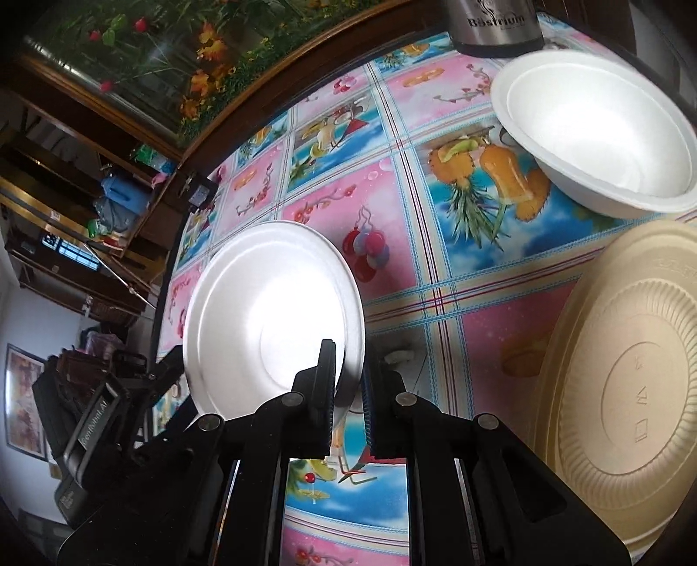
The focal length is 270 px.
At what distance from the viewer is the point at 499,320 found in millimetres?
123

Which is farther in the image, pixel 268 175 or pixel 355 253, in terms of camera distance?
pixel 268 175

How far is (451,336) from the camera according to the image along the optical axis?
5.32 inches

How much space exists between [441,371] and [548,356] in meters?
0.066

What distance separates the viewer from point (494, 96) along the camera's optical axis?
0.358ft

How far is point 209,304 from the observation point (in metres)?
0.172

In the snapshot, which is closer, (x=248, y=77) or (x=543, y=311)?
(x=543, y=311)

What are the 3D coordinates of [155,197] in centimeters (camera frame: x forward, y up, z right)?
(110.8, 46.1, -100.2)

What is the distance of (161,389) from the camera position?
5.24 inches

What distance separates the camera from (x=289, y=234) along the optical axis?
14.2 centimetres

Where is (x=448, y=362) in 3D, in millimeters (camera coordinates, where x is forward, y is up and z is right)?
(131, -41, 55)

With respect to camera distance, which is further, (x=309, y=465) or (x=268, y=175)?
(x=268, y=175)

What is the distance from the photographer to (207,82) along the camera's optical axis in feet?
2.532

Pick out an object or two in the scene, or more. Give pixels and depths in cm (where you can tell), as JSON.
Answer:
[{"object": "beige ribbed paper plate", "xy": [631, 370]}, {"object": "white foam bowl", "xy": [270, 314], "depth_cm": 17.9}, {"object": "steel flask", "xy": [497, 21]}]

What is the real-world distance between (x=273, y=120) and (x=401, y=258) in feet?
1.281

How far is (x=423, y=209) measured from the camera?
17.3 cm

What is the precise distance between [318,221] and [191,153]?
123.7 centimetres

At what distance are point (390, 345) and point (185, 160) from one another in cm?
139.3
